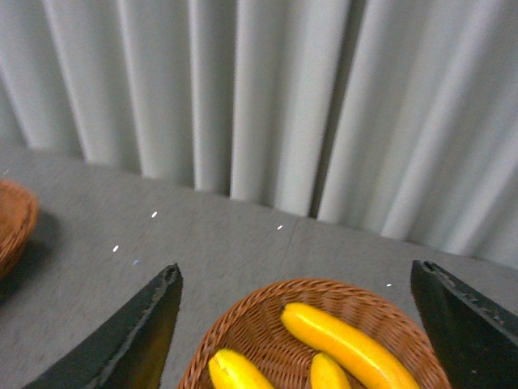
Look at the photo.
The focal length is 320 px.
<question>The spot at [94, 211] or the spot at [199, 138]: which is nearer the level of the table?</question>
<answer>the spot at [94, 211]</answer>
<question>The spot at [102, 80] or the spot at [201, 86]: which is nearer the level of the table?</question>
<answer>the spot at [102, 80]</answer>
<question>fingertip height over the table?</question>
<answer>11.5 inches</answer>
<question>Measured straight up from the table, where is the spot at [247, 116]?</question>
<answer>6.8 inches</answer>
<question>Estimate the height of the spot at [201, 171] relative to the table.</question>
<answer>1.9 inches</answer>
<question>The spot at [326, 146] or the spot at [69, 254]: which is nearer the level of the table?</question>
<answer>the spot at [69, 254]</answer>
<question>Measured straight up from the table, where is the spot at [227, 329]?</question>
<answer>2.6 inches</answer>
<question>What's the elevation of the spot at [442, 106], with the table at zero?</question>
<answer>9.5 inches</answer>
